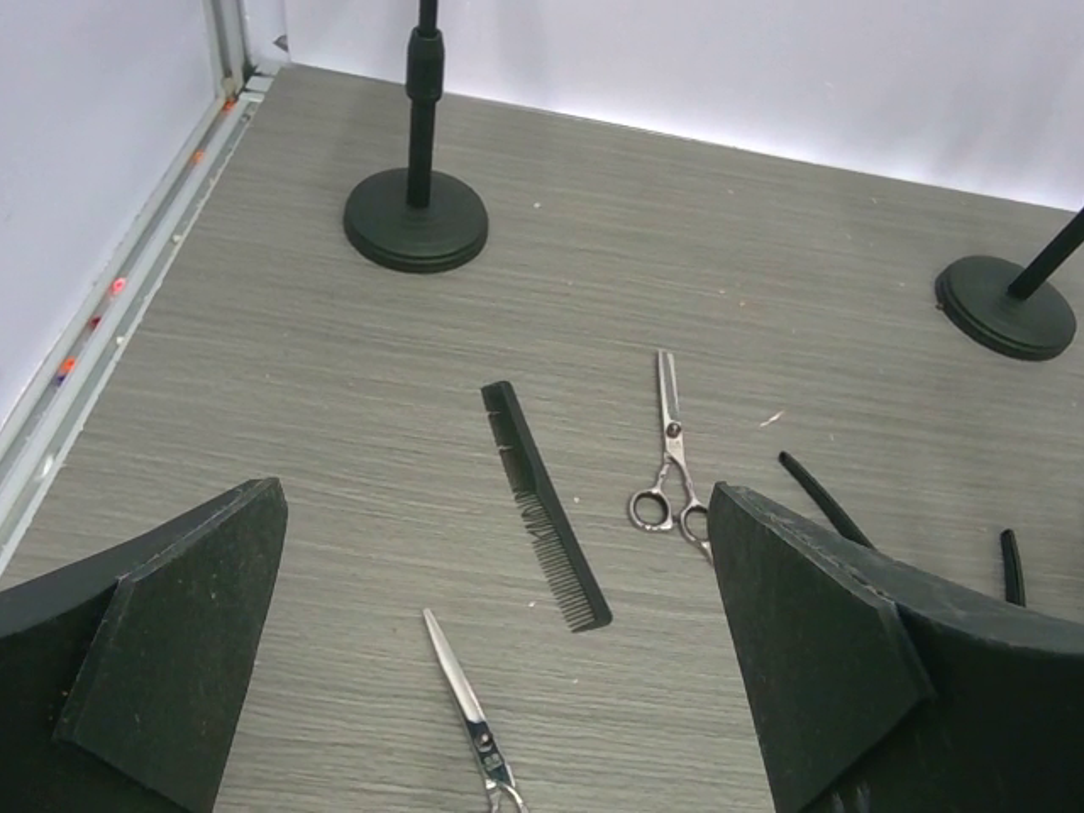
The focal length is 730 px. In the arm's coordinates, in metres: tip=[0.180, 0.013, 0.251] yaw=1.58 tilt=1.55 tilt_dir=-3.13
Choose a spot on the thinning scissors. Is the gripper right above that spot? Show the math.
Thinning scissors: pixel (495, 769)
Where the gripper would land: (426, 772)
Gap right in the picture ≈ 0.032 m
Gap up in the picture ≈ 0.002 m
Picture right, in the arm's axes = (cos(yaw), sin(yaw)) = (cos(1.58), sin(1.58)) = (-0.009, 1.000)
Picture up, in the arm's axes = (-sin(yaw), cos(yaw)) = (-1.000, -0.009)
Move = gap right × picture right + gap up × picture up = 0.032 × (-0.009, 1.000) + 0.002 × (-1.000, -0.009) = (-0.002, 0.032) m
New position = tip + move = (0.180, 0.013) + (-0.002, 0.032) = (0.178, 0.045) m
Distance to move = √((-0.002)² + 0.032²) = 0.032 m
Lined up (within 0.02 m)? 0.032 ≥ 0.02, so no
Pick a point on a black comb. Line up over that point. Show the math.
Black comb: pixel (554, 542)
Where the gripper would land: (426, 772)
Gap right in the picture ≈ 0.065 m
Gap up in the picture ≈ 0.122 m
Picture right, in the arm's axes = (cos(yaw), sin(yaw)) = (cos(1.58), sin(1.58)) = (-0.009, 1.000)
Picture up, in the arm's axes = (-sin(yaw), cos(yaw)) = (-1.000, -0.009)
Move = gap right × picture right + gap up × picture up = 0.065 × (-0.009, 1.000) + 0.122 × (-1.000, -0.009) = (-0.123, 0.064) m
New position = tip + move = (0.180, 0.013) + (-0.123, 0.064) = (0.057, 0.077) m
Distance to move = √((-0.123)² + 0.064²) = 0.139 m
Lined up before the move (within 0.02 m)? 0.139 ≥ 0.02, so no
